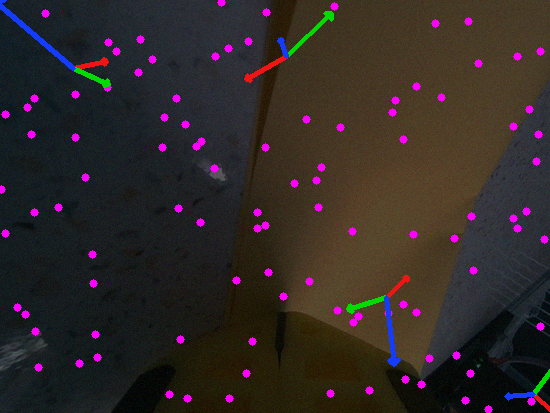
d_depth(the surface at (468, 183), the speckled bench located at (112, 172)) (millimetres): 76
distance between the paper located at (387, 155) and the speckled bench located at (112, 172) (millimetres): 62
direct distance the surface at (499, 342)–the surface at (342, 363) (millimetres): 461
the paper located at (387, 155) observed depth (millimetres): 82
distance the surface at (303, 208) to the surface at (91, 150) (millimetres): 43
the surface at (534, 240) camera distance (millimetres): 271
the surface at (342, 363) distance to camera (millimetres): 70
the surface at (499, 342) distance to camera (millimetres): 417
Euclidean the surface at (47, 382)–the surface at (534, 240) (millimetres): 331
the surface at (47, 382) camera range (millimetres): 58
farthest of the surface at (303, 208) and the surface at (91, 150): surface at (303, 208)
